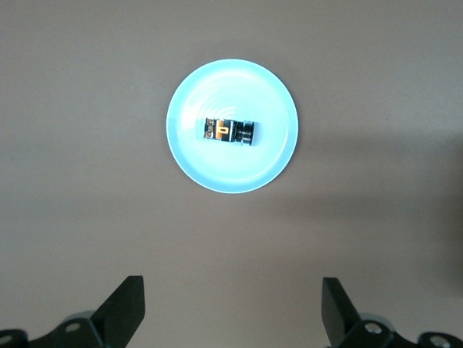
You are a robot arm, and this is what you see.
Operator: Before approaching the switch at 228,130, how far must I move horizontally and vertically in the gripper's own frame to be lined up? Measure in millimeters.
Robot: 22 millimeters left; 105 millimeters up
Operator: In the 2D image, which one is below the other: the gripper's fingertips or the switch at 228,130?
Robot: the gripper's fingertips
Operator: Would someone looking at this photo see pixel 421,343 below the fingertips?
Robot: yes
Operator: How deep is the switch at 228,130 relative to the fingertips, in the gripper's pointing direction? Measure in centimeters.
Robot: roughly 25.3 centimeters
